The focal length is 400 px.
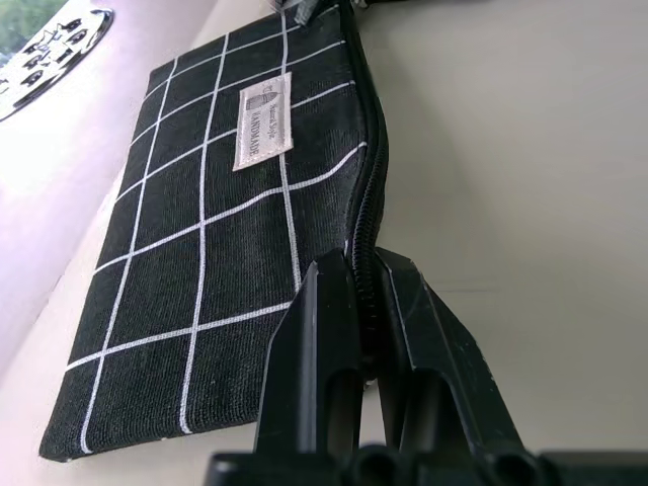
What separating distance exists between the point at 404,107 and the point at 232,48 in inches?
4.84

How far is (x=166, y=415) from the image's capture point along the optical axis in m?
0.113

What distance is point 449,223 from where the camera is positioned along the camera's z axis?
0.115m

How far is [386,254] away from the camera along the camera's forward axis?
0.094m

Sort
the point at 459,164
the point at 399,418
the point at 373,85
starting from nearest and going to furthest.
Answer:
the point at 399,418
the point at 459,164
the point at 373,85

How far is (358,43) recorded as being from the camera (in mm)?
177

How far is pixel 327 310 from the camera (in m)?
0.070

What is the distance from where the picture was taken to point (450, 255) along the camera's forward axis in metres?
0.109

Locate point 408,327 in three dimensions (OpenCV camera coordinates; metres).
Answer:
(0.014, 0.014, 0.067)

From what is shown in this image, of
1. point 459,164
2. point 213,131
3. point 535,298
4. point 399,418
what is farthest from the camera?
point 213,131

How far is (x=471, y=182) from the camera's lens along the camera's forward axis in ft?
0.399

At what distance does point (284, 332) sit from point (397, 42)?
6.33 inches

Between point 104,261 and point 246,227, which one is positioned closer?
point 246,227

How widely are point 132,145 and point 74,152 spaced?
0.083 meters

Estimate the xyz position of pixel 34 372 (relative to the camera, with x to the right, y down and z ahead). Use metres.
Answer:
(-0.115, 0.051, 0.158)

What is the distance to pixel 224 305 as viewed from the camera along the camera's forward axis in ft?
0.411

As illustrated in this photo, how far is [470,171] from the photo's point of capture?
0.124 m

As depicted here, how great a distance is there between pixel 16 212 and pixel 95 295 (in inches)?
5.81

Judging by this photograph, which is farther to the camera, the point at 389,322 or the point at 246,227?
the point at 246,227

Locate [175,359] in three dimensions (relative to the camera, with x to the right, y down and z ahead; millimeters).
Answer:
(-45, 36, 122)

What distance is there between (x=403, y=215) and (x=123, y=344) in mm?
103

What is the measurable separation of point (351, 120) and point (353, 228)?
6.0 centimetres
